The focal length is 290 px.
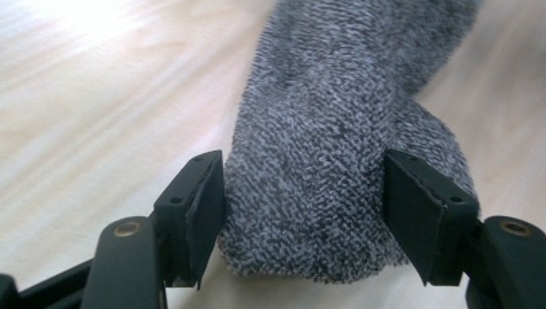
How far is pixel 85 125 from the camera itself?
12.9 centimetres

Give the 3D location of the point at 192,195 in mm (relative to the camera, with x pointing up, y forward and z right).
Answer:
(-10, 71, -19)

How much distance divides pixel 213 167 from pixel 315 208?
3.1cm

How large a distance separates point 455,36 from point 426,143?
0.078 meters

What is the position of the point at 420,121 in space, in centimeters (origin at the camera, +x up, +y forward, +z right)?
(1.1, 10.1, 5.1)

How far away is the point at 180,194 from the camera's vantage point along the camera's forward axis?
71mm

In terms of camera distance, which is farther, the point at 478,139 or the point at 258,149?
the point at 478,139

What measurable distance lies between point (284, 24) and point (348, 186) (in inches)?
3.26

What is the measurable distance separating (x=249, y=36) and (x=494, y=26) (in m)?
0.186

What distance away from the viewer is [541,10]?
0.235m

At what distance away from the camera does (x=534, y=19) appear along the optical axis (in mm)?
227

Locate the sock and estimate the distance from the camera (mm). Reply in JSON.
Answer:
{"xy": [339, 145], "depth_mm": 83}

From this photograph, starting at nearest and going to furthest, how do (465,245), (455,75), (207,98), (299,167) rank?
(465,245)
(299,167)
(207,98)
(455,75)

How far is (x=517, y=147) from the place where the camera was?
16.7 cm

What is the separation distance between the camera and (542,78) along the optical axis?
198 millimetres

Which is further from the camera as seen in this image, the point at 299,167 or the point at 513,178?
the point at 513,178

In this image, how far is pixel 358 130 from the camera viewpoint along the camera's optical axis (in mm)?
85

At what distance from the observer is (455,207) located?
0.062 meters
